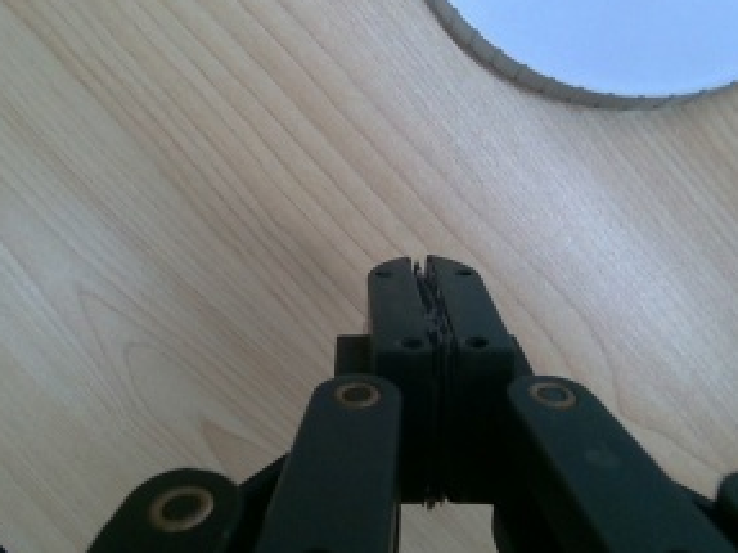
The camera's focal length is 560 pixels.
(1) Give an estimate of the distance between the spot at column 528, row 88 and the spot at column 65, row 225. Measure in cm.
Solution: ~18.3 cm
(2) Would you say the spot at column 618, row 14 sits under 25 cm away from the camera? Yes or no?
Solution: Yes
(3) What's the depth of the spot at column 690, row 428 in this frame? Measure in cm.
Solution: ~20.6 cm
(4) What's the depth to the spot at column 569, row 117? Measure in cm.
Solution: ~20.0 cm
(5) From the spot at column 690, row 428, how far is the spot at column 273, row 235? Measure in cm.
Solution: ~17.1 cm
